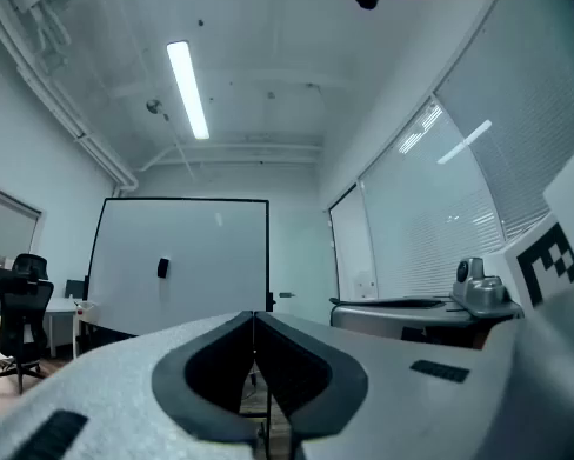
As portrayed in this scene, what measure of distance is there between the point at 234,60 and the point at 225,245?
2.24m

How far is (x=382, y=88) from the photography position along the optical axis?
1.49 m

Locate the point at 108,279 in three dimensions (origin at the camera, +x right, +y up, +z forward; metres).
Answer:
(-1.050, -0.315, 0.721)

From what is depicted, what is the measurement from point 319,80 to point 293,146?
1167 mm

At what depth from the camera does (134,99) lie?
1.54 metres

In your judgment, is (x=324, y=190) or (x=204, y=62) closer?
(x=204, y=62)

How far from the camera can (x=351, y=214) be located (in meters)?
2.44

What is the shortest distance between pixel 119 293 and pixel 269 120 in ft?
9.55

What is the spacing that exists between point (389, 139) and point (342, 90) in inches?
47.71

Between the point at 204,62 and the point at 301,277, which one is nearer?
the point at 204,62

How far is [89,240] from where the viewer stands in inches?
68.02

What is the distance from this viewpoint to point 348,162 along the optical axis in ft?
7.59

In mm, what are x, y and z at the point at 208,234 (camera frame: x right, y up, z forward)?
(-453, -29, 965)

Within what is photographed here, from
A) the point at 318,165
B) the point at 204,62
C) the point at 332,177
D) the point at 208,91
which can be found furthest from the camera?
the point at 318,165

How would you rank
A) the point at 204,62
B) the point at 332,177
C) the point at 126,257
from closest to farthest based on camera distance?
the point at 126,257 → the point at 204,62 → the point at 332,177

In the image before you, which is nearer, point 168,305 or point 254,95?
point 168,305

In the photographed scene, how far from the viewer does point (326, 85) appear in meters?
1.98

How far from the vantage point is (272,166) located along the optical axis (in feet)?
10.52

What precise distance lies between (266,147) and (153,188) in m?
2.19

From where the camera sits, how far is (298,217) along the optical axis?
295.6 centimetres

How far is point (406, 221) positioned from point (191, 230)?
1695 mm

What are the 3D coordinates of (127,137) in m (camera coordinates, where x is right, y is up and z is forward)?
(-2.640, 1.618, 2.044)

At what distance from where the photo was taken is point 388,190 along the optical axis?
1.65 meters
